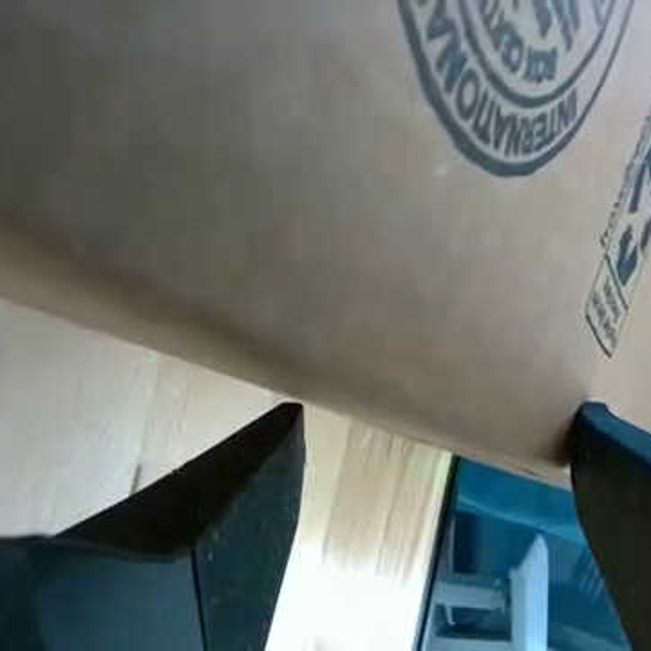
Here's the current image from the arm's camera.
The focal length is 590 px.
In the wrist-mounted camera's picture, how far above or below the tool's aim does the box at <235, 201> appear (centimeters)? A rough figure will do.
5 centimetres up

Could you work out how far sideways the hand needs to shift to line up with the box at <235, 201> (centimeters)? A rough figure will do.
2 centimetres to the left

